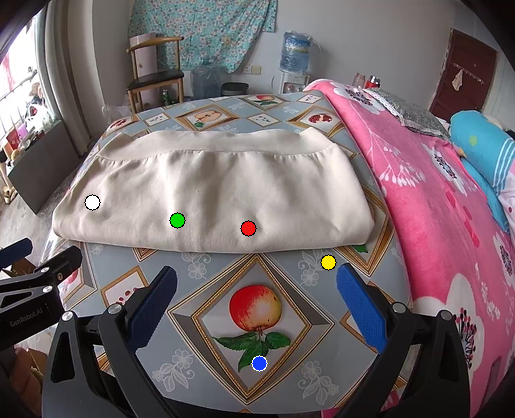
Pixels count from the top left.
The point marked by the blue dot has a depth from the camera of 15.7 centimeters.
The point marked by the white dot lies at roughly 24.1 centimeters from the camera.
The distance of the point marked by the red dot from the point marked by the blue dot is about 15.0 centimeters.
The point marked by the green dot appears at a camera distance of 21.7 centimeters.
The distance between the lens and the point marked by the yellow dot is 23.5 centimeters.
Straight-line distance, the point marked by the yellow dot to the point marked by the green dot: 19.3 centimeters.
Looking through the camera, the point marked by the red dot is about 22.2 centimeters away.
